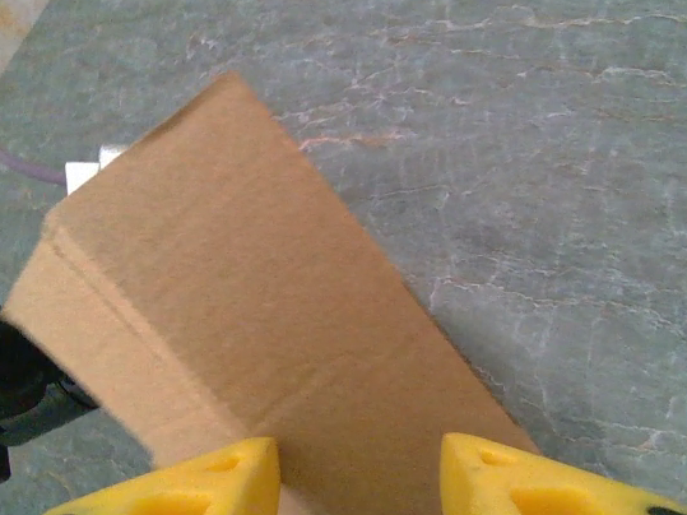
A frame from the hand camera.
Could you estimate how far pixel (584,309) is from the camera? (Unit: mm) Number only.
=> 273
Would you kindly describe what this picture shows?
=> A brown cardboard object lies at an angle on a grey-green marbled surface, with yellow gripper fingers at the bottom, a black object at the left, and something white with a purple cable partly hidden behind the cardboard.
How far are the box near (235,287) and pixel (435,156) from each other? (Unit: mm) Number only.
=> 265
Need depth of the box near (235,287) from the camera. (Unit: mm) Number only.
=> 99
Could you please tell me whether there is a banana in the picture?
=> No, there is no banana in view.
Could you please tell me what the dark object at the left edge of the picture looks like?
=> It is a black, rounded object that is only partly in view.
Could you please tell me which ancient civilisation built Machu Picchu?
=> The Inca
